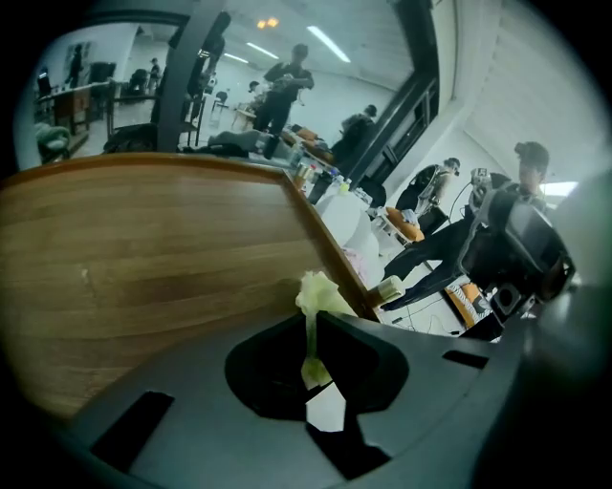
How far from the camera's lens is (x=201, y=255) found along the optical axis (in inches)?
4.30

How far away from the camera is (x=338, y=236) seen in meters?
0.861

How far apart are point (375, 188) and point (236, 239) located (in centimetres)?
205.0

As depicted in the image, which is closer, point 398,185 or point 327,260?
point 327,260

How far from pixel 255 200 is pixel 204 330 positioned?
0.537 ft

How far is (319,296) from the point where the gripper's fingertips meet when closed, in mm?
10

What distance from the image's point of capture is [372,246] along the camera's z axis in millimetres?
1045

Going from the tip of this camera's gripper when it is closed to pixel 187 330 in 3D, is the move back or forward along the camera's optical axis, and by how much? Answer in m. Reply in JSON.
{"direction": "back", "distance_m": 0.038}

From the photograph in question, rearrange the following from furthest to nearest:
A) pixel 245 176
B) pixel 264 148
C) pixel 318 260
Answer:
pixel 264 148
pixel 245 176
pixel 318 260

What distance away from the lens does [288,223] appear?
0.190 meters

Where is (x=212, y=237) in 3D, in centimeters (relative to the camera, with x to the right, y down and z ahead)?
(-9.3, -0.5, 12.5)

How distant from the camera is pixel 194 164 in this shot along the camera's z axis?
0.541 feet

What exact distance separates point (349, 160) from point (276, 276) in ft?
5.828

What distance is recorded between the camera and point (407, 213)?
147.5 cm

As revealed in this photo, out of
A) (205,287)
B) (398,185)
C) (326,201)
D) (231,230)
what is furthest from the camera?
(398,185)

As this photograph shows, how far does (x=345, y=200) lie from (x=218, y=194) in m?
0.723

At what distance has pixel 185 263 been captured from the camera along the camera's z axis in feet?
0.321

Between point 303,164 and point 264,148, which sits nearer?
point 303,164

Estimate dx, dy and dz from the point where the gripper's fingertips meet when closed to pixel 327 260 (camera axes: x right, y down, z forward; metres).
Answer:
(0.015, -0.031, 0.069)

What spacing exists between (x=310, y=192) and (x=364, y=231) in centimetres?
47.1

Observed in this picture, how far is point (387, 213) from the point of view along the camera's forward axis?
1610mm

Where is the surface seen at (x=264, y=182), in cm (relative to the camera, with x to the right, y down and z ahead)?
(-7.4, -10.0, 22.5)

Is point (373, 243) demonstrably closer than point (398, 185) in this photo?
Yes

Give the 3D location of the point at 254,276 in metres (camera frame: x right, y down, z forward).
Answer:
(-0.049, 0.030, 0.123)

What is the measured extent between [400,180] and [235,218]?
2.630m

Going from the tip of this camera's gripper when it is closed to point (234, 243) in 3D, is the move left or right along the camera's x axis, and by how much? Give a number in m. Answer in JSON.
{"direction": "left", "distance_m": 0.082}

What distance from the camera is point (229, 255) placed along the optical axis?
0.123m
